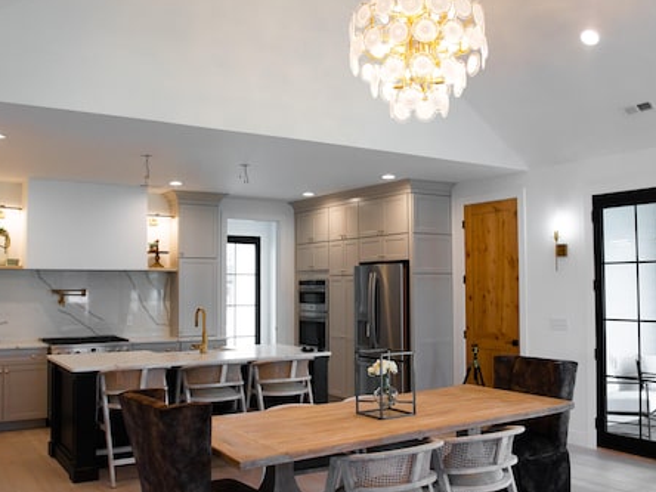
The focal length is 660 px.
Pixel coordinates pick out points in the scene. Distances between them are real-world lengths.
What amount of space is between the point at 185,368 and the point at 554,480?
2.84m

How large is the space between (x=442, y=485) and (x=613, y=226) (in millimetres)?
3462

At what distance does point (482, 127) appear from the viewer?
6.21m

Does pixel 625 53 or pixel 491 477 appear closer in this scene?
pixel 491 477

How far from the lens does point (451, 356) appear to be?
23.9 ft

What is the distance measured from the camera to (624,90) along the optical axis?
5.06 meters

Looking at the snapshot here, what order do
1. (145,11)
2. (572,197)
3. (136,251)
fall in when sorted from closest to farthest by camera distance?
(145,11) < (572,197) < (136,251)

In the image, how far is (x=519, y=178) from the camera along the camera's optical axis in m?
6.68

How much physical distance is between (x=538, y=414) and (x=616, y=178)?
282 cm

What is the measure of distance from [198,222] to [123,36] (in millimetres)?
3876

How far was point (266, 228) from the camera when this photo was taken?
920 cm

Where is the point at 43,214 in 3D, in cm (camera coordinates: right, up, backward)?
(-303, 33, -702)

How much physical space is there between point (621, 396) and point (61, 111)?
5.06m

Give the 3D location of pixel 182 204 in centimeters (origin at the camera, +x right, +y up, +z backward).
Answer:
(-175, 50, -796)

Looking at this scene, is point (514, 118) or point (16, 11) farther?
point (514, 118)

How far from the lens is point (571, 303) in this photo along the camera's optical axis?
6.18 metres

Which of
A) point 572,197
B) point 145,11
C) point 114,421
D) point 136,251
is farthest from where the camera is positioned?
point 136,251

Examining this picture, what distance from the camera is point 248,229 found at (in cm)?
910

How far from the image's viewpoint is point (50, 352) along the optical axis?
6.78 meters

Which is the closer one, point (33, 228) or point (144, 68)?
point (144, 68)

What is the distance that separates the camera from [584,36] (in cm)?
467

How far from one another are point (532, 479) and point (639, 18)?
3.06m

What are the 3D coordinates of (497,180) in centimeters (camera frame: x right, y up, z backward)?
(174, 67, -689)
